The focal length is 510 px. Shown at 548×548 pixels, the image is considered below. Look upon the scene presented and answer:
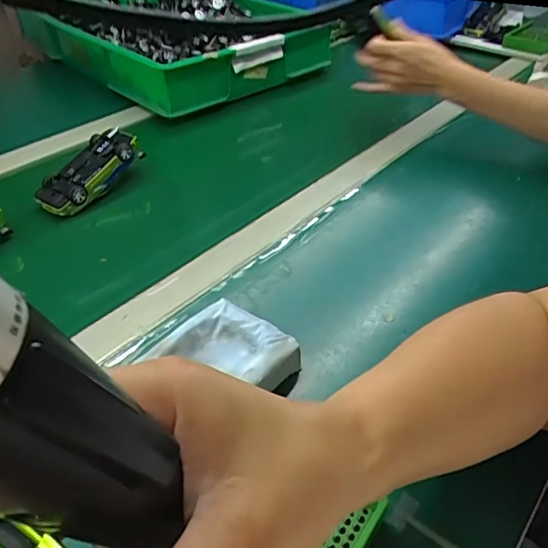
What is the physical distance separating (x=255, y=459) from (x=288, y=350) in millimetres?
214

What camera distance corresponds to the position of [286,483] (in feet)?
0.526

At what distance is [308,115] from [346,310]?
1.095 feet

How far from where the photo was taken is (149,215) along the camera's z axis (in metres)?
0.638

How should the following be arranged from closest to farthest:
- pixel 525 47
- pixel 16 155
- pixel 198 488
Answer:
pixel 198 488, pixel 16 155, pixel 525 47

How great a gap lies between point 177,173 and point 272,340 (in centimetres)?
56.6

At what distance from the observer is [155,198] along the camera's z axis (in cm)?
63.6

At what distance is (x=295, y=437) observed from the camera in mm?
173

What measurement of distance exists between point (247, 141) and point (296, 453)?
73.0 cm

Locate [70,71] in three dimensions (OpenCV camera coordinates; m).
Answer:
(-0.386, -0.384, 0.959)

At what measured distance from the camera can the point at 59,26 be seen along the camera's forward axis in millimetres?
785

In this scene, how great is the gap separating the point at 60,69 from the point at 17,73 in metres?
0.130

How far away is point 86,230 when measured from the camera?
58.1cm

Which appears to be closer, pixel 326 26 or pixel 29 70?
pixel 326 26

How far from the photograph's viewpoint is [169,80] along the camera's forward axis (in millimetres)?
666

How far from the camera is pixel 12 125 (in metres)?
1.147

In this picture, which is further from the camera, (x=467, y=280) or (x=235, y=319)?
(x=467, y=280)

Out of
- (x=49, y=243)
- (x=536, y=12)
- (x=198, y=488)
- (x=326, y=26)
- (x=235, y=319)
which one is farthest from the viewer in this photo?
(x=536, y=12)

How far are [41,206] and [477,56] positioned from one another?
2.580 feet

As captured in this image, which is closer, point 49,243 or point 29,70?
point 49,243

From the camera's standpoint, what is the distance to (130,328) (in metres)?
0.423

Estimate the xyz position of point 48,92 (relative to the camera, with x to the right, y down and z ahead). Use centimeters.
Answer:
(-46.4, -37.2, 103.9)

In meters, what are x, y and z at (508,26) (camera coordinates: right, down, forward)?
(0.425, -0.449, 0.918)
